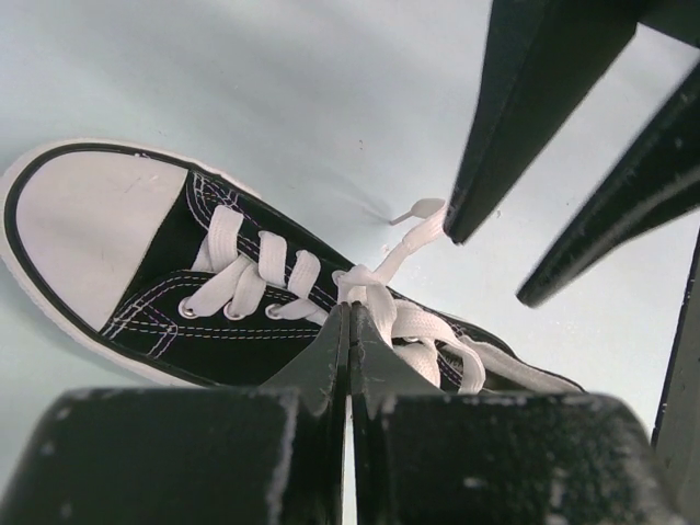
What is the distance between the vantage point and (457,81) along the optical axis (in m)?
0.266

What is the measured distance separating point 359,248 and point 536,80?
0.150 metres

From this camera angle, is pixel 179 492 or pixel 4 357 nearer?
pixel 179 492

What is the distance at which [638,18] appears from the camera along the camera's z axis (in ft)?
0.354

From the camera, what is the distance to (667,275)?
323mm

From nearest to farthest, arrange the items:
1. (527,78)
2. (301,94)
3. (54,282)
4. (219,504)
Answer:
(219,504)
(527,78)
(54,282)
(301,94)

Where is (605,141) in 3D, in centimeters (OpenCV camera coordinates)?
(18.7, -8.8, 30.9)

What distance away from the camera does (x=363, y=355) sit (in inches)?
3.90

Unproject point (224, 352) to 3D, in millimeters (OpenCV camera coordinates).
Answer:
(-52, 37, 176)

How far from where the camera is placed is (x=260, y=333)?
0.586 feet

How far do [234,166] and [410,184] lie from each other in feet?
0.325

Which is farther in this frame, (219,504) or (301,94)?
(301,94)

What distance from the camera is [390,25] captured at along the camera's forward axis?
252 mm

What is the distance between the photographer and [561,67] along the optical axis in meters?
0.097

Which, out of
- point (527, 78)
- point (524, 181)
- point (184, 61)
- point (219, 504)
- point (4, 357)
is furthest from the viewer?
point (524, 181)

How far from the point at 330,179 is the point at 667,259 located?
0.275 meters

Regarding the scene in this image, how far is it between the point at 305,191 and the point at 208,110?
0.062 metres

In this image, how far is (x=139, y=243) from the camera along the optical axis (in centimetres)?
15.6

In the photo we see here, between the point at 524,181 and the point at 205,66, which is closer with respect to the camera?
the point at 205,66

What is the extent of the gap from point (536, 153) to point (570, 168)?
0.660 feet

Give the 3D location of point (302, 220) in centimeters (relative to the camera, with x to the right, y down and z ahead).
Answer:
(-2.5, -2.2, 22.6)

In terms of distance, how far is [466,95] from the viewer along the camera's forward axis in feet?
0.878

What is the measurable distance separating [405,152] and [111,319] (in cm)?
17.4
